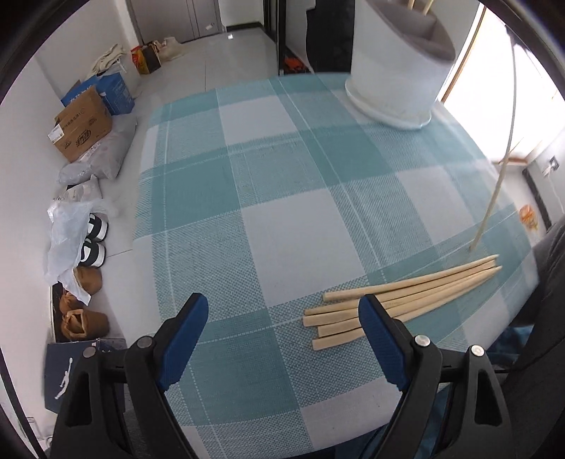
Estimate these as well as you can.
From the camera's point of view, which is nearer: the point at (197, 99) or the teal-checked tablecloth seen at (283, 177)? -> The teal-checked tablecloth seen at (283, 177)
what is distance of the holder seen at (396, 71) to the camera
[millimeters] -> 132 millimeters
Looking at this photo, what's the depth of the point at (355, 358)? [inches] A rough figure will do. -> 5 inches
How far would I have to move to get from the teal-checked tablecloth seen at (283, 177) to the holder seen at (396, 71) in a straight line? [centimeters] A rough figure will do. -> 15 centimeters
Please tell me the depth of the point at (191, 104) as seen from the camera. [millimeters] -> 212 millimeters
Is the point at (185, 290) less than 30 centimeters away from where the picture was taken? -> Yep
